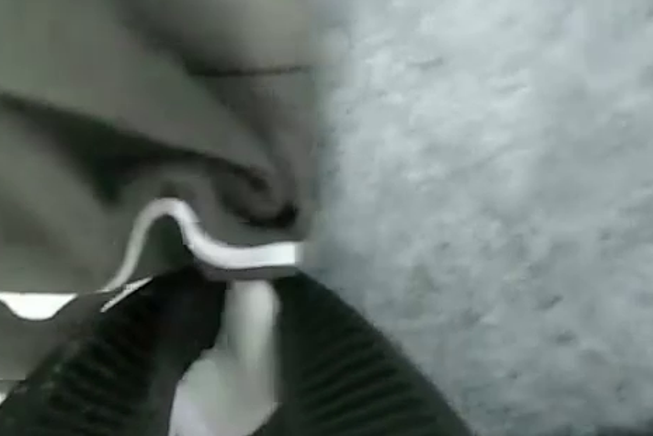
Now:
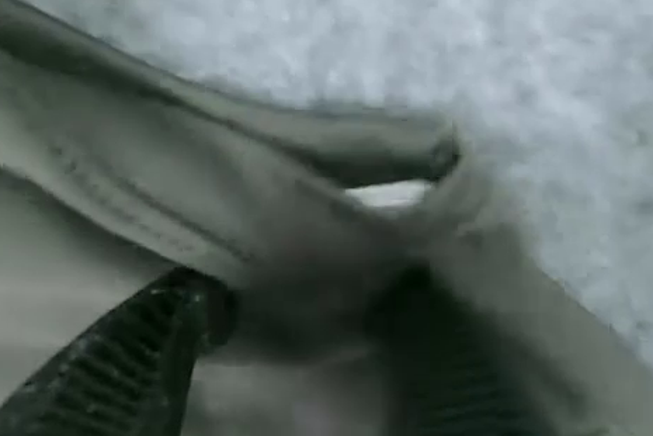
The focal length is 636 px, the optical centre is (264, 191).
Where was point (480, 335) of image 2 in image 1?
on the gripper
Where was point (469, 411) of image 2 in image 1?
on the gripper
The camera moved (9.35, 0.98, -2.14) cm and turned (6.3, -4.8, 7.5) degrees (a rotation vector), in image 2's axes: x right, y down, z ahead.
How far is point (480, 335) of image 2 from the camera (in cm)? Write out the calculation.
Same point in image 1: it moves with the camera, so can't triangulate
Estimated depth ≈ 10.6 cm
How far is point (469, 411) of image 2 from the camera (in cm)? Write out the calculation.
Same point in image 1: it moves with the camera, so can't triangulate
Estimated depth ≈ 8.9 cm
